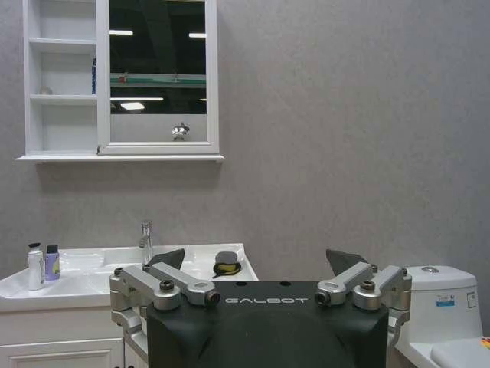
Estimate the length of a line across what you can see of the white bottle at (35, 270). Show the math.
Real span ≈ 15.0 cm
Edge pixels: (35, 243), (36, 289)
Span in the image = sqrt((36 - 35)^2 + (289 - 243)^2) = 46 px
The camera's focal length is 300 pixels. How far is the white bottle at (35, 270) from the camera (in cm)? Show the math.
Distance = focal length * real span / span in the image = 300 * 15.0 / 46 = 97.8 cm
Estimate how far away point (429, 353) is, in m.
1.182
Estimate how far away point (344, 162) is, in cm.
136.6
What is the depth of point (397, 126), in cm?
138.6
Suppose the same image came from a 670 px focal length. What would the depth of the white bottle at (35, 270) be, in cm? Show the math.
Distance = focal length * real span / span in the image = 670 * 15.0 / 46 = 218.5 cm
